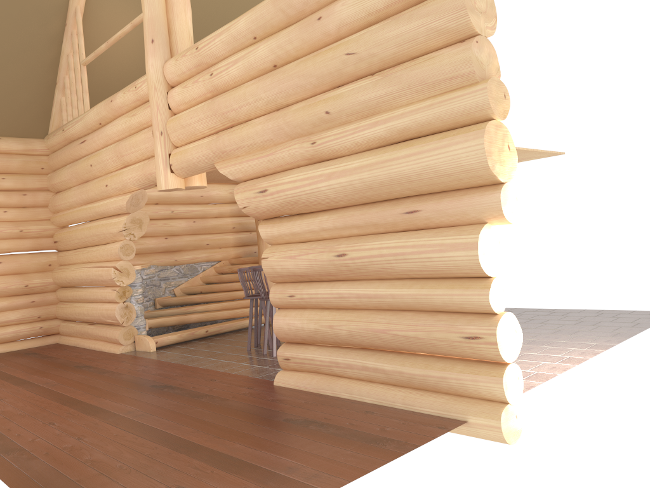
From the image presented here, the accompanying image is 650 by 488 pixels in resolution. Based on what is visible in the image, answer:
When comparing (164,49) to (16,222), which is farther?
(16,222)

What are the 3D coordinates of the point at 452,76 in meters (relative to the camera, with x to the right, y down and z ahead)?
(1.07, -1.40, 4.72)

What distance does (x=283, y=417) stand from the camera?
5.29 metres

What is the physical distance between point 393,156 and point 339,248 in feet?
3.80

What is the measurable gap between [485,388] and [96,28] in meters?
10.6

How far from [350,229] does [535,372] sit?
8.32 feet

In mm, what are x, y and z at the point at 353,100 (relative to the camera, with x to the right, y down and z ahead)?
(281, -1401, 5485)

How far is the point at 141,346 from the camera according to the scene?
9.92m

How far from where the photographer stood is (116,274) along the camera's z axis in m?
9.89

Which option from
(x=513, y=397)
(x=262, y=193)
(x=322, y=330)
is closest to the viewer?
(x=513, y=397)

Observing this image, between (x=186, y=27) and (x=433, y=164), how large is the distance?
18.0 feet

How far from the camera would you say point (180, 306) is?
12.2m

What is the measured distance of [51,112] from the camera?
11.9 meters

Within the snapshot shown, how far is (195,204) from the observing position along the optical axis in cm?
1252

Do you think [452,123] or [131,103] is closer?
[452,123]

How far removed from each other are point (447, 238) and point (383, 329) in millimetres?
1126

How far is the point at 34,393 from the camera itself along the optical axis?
7.33m

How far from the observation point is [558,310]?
1024 cm

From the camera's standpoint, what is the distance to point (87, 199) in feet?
34.7

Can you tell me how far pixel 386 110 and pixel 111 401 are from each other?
14.7 feet

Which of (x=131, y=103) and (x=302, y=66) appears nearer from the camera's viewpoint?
(x=302, y=66)

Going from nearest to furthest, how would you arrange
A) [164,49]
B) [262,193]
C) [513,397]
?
[513,397] → [262,193] → [164,49]

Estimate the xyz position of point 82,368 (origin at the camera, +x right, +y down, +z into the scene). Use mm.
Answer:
(-3760, 1937, 8741)
